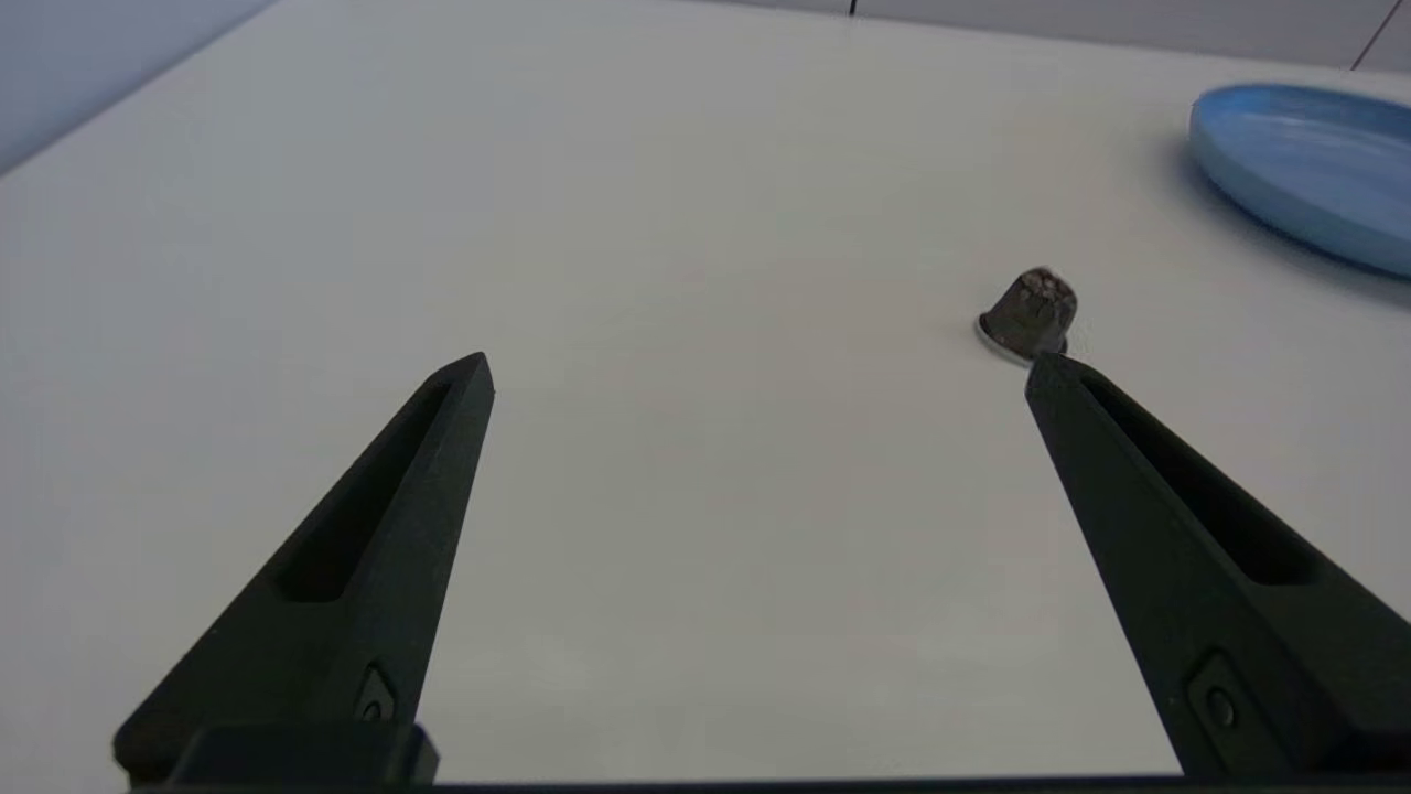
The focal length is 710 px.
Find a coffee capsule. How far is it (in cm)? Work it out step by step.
Position in the image: (1032, 315)
Opposite edges: (1002, 354), (1069, 287)
Size in the image = sqrt((1069 - 1002)^2 + (354 - 287)^2) = 95 px
Real size: about 3.4 cm
Distance from the camera = focal length * real size / size in the image = 710 * 3.4 / 95 = 25.4 cm
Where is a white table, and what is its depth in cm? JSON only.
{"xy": [682, 200], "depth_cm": 34.3}
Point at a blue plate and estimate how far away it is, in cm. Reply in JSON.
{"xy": [1313, 167], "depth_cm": 41.9}
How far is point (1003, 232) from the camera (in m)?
0.346
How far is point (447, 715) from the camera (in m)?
0.165
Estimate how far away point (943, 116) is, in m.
0.442
